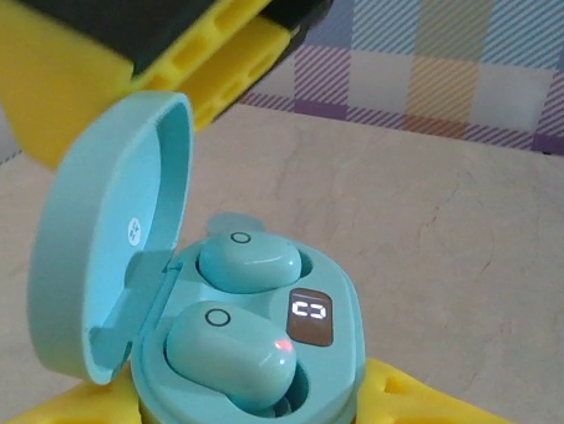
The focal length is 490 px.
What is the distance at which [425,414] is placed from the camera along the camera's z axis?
0.231 feet

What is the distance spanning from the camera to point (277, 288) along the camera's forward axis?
96 millimetres

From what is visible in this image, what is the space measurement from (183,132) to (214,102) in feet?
0.11

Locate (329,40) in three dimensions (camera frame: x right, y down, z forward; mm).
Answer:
(69, -252, 725)

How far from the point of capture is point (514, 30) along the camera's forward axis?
2.065 ft

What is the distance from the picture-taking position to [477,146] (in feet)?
2.08

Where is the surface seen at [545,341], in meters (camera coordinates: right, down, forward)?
(0.202, 0.099, 0.389)

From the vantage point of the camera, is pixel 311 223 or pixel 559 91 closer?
pixel 311 223

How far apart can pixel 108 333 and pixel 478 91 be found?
2.289 feet

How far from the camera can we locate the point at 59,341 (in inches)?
2.42

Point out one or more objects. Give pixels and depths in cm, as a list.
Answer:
- small display (309, 322): 8.9 cm

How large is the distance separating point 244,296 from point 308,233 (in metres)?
0.40

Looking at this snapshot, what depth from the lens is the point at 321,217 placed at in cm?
51.8

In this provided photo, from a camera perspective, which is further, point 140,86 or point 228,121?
point 228,121

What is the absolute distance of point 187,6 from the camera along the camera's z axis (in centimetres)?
7.4

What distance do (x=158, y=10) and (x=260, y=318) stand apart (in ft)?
0.17

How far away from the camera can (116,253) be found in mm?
88
